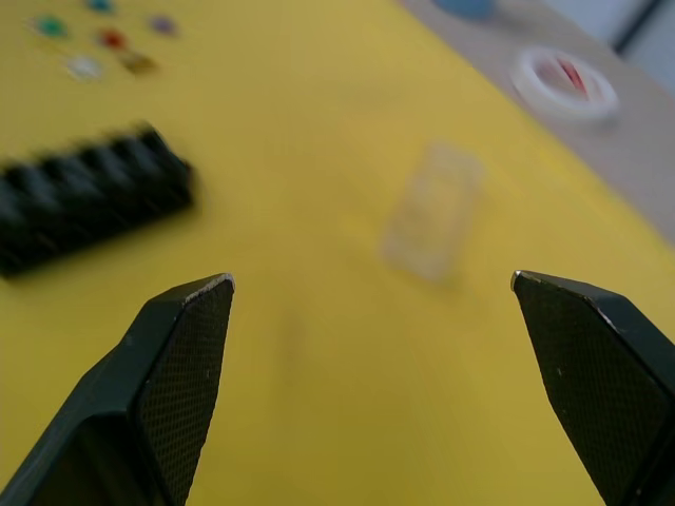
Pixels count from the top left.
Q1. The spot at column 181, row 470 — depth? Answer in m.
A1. 0.068 metres

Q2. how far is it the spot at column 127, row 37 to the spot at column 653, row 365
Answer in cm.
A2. 36.4 centimetres

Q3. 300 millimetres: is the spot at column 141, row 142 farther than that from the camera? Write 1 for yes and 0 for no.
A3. 0

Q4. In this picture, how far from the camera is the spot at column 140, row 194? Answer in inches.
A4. 7.8 inches

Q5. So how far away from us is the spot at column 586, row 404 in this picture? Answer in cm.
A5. 7.3 centimetres

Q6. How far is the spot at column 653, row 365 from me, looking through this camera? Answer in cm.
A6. 6.0 centimetres

